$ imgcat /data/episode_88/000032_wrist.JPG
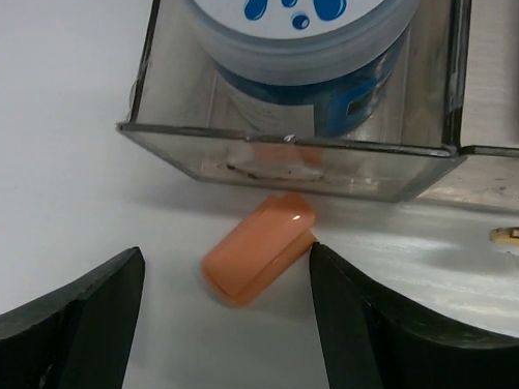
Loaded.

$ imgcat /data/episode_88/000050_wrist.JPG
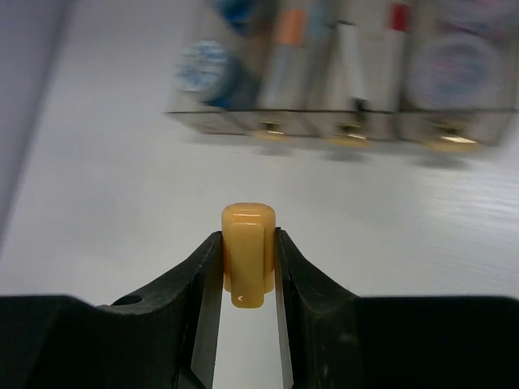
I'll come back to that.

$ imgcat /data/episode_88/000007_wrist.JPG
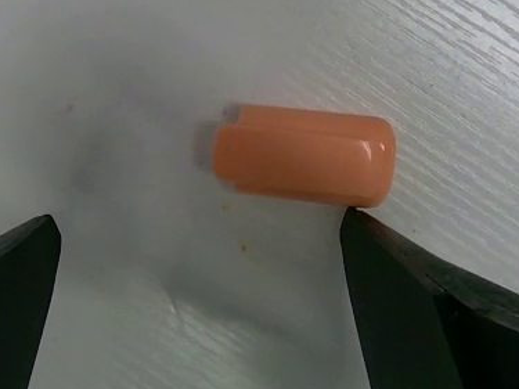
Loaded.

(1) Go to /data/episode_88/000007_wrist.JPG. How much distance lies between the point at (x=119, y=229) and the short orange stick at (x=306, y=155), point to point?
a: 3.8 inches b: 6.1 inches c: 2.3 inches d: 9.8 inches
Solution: c
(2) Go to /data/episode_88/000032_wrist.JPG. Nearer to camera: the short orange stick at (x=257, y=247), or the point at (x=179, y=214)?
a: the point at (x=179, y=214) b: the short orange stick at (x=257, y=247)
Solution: b
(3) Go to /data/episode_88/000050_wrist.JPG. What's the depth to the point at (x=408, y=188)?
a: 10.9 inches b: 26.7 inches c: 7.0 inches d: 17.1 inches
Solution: a
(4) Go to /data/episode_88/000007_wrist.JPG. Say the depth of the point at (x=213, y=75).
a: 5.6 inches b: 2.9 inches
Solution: a
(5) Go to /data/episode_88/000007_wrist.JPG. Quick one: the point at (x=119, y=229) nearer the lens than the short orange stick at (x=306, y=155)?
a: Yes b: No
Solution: b
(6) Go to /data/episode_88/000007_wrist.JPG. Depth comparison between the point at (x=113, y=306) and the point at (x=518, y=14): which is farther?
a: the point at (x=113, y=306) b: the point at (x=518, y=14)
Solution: a
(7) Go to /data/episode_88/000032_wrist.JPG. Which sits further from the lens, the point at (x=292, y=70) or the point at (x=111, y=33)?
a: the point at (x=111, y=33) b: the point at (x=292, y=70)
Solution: a
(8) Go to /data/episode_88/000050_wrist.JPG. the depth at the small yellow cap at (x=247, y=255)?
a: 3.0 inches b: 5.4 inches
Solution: b
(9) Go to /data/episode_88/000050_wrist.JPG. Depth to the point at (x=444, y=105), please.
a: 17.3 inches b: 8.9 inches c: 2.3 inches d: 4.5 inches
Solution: b
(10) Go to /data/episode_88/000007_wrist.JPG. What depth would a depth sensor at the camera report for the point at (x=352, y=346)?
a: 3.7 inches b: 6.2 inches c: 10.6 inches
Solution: b
